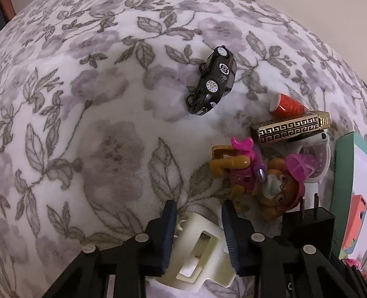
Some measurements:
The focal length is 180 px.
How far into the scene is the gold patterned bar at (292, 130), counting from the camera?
12.6 centimeters
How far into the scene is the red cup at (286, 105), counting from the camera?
14.1 centimeters
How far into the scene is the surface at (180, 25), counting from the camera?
18.3 centimeters
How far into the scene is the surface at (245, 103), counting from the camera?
15.7 centimeters
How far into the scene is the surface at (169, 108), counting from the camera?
14.8 centimeters
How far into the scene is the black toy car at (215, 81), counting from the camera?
12.4 centimeters
